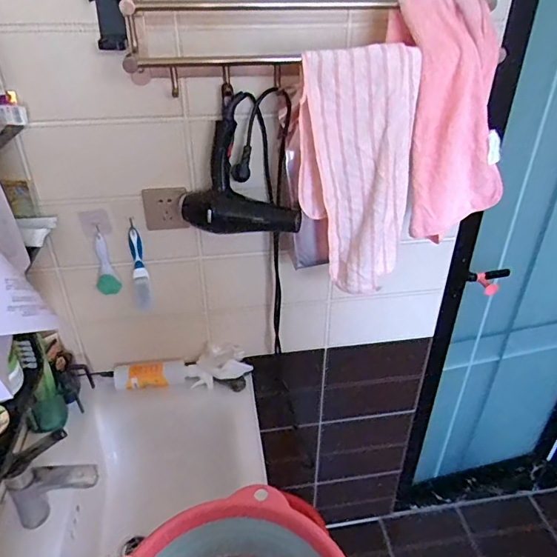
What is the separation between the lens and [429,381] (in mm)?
1445

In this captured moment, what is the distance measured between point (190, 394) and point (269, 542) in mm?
451

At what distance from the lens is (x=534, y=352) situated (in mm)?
1501

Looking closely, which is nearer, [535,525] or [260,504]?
[260,504]

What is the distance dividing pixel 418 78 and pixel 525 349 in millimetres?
1101

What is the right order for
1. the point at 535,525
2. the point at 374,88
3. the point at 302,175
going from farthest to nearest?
the point at 535,525 → the point at 302,175 → the point at 374,88

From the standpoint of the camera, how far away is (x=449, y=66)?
0.74 metres

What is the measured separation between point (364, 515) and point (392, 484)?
192 mm

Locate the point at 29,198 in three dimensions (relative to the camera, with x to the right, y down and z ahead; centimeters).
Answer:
(-47.5, -15.2, 88.6)

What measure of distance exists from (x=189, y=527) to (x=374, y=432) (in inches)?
34.69

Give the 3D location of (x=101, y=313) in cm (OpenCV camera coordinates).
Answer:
(-39.7, 7.9, 104.4)

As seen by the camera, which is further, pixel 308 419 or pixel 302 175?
pixel 308 419

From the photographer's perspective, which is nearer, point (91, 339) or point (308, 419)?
point (91, 339)

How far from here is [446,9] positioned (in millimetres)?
739

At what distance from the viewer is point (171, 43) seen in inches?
31.43

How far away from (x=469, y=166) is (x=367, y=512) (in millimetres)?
1406

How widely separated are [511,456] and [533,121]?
129.6 centimetres

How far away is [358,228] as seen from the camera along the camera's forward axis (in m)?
0.84

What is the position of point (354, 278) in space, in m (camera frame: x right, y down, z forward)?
(0.142, -0.001, 0.873)

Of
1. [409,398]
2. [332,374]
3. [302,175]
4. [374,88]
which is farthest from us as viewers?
[409,398]

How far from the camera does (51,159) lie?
0.86 m

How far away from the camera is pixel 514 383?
1601 mm

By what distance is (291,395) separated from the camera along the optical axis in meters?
1.33
